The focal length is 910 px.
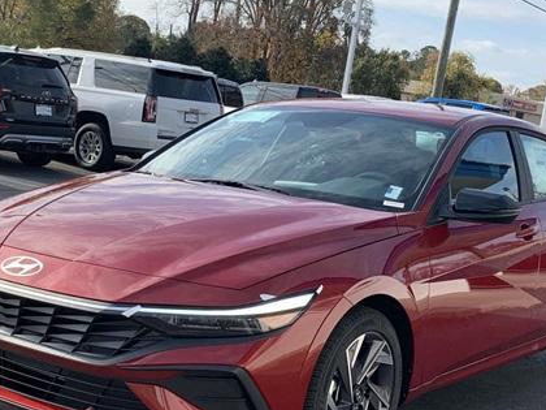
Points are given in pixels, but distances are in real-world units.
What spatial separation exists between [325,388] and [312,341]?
247mm

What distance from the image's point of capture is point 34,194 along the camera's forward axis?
444cm

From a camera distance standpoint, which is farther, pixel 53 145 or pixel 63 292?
pixel 53 145

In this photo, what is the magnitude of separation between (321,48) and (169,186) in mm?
50134

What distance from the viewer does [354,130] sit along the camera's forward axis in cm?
498

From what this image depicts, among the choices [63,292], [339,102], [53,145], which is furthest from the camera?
[53,145]

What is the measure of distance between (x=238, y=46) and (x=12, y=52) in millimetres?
40511

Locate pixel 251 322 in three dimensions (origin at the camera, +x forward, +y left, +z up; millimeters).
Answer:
(3356, 80, -435)

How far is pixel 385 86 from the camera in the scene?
57775 mm

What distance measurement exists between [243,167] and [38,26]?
44906mm

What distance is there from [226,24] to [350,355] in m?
52.6

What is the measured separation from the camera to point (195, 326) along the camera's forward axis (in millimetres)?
3306

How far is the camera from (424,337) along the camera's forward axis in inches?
167

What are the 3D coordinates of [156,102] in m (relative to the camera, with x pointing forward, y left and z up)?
(15.02, 1.91, 1.69)

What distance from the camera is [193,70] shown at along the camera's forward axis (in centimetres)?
1568

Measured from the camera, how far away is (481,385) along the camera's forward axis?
18.9ft

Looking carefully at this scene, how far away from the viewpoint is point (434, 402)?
525 cm

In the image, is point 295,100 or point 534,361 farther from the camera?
point 534,361

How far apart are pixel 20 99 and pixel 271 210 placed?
10370 mm

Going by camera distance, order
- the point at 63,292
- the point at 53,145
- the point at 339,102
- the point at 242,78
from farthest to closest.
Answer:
the point at 242,78 > the point at 53,145 > the point at 339,102 > the point at 63,292

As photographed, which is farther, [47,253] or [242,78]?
[242,78]

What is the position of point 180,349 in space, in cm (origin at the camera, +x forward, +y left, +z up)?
(327, 34, -52)

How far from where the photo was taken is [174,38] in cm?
5174
